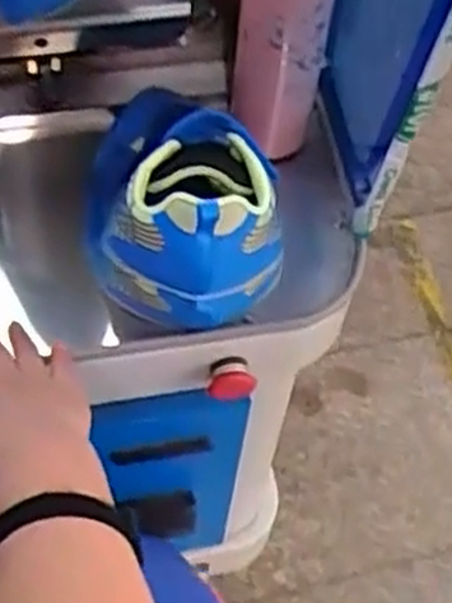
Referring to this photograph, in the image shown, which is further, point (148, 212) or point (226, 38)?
point (226, 38)

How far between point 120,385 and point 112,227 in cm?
13.4

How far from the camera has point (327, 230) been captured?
2.492 ft

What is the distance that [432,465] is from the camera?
150.5cm

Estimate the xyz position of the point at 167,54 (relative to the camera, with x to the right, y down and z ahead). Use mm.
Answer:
(-52, -218, 863)

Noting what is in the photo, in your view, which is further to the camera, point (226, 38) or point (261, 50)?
point (226, 38)

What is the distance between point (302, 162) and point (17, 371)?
1.035 feet

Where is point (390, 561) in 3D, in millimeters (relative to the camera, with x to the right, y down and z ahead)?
(256, 404, 1422)

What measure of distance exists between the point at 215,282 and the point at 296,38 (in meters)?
0.186

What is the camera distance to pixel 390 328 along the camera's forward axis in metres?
1.618

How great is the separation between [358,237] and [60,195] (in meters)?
0.272

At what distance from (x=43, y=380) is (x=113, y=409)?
158 millimetres

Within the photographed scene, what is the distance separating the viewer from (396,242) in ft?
5.596

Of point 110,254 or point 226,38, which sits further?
point 226,38

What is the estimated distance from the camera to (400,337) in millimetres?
1613

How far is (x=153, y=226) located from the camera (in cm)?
61.7

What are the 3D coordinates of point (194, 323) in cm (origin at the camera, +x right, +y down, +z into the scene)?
(-2.3, 1.6, 67.6)

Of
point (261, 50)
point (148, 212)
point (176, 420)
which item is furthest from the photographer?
point (176, 420)

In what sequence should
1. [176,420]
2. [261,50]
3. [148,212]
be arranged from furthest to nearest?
1. [176,420]
2. [261,50]
3. [148,212]

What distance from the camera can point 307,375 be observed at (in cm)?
157.7

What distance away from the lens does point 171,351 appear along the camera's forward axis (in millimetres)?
690

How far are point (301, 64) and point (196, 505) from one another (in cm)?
45.3

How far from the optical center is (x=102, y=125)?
81.8 cm
